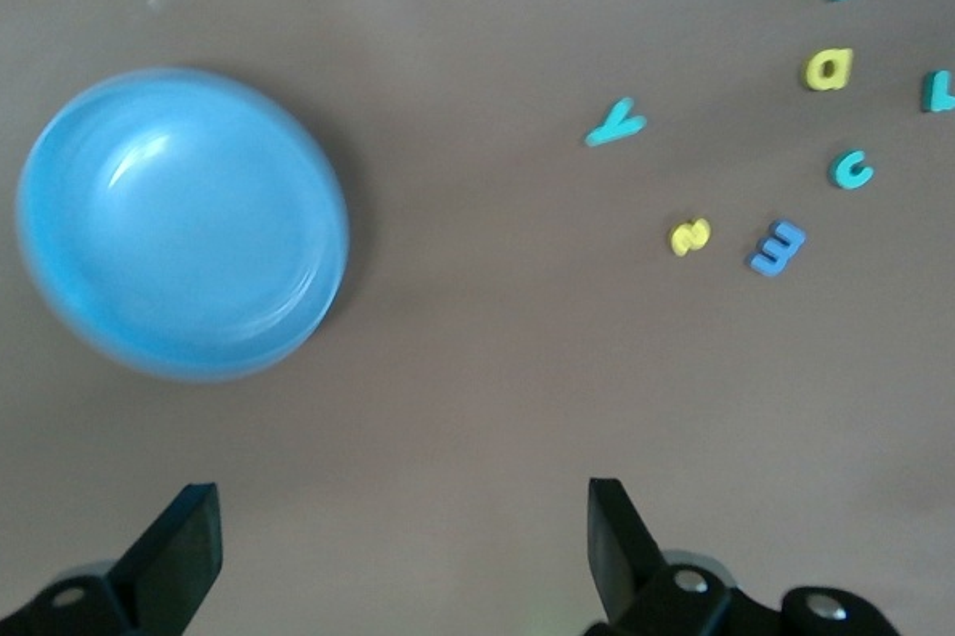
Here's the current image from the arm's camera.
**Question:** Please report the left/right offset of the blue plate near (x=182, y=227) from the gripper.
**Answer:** 162 millimeters left.

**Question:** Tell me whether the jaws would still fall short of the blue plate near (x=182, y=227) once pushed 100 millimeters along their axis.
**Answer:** Yes.

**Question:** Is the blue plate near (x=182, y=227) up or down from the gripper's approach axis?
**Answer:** Up.

